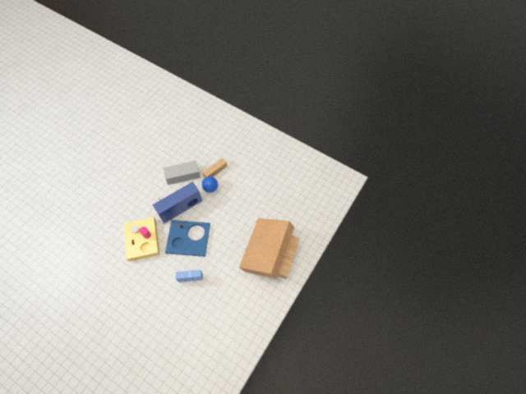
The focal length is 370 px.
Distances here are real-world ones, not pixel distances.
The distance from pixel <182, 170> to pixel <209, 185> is 9cm.
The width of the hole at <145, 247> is 3cm.
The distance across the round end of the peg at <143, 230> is 2cm.
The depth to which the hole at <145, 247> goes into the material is 1cm.
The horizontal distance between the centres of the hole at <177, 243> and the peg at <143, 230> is 7cm.
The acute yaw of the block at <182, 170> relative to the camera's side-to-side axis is 15°.
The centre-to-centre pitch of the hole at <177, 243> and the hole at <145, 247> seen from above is 7cm.
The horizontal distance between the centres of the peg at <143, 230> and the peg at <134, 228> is 3cm.
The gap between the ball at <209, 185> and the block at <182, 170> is 2cm.
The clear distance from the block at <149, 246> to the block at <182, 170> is 10cm.
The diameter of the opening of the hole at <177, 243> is 3cm.
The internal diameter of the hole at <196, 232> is 4cm.
